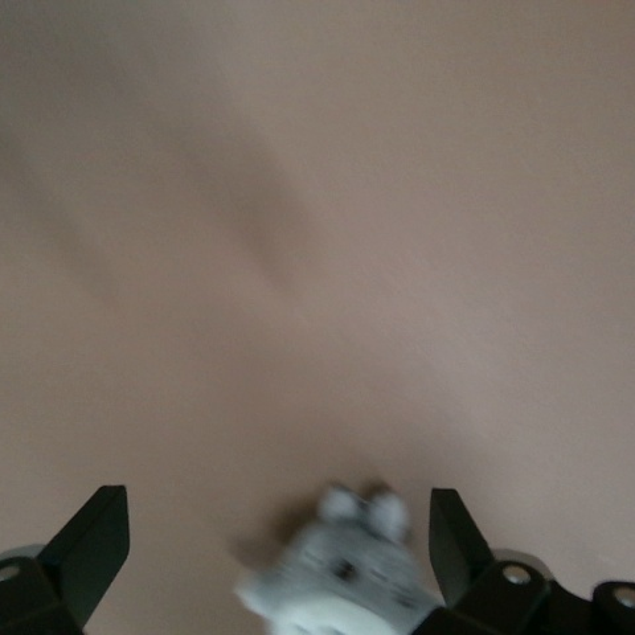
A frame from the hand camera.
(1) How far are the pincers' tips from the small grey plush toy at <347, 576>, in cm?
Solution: 13.5 cm
